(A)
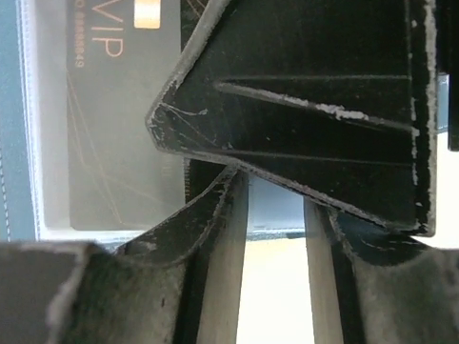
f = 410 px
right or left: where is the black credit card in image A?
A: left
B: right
A: left
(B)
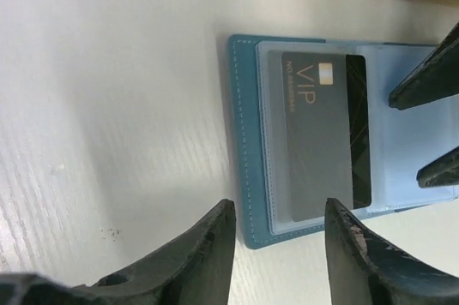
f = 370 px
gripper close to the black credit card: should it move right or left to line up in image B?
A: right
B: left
A: right
